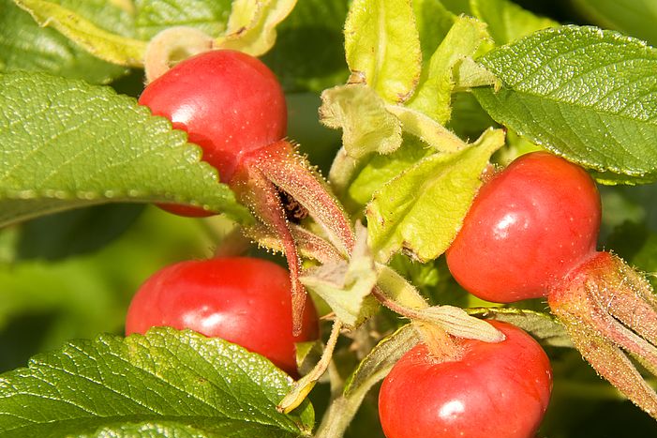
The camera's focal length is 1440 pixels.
(1) How far does the rose hip fruit at column 225, row 306 extend at its longest (centimeters)? Return JSON.
Solution: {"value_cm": 2.4}
(2) What is the distance between the camera and the rose hip fruit at column 225, row 306 (centimeters)? Return JSON.
Solution: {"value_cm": 19.2}
